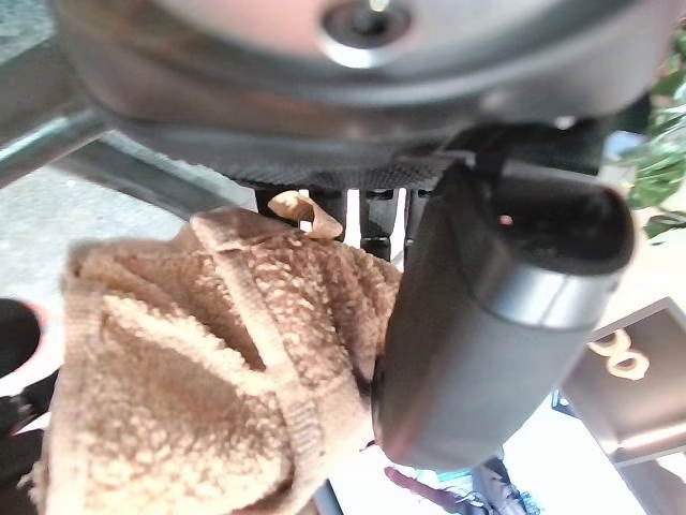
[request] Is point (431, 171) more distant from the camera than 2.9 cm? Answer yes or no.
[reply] Yes
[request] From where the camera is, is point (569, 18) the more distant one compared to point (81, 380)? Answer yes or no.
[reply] No
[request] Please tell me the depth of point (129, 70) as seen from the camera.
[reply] About 5.0 cm
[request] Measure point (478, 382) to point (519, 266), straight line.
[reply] About 2.7 cm
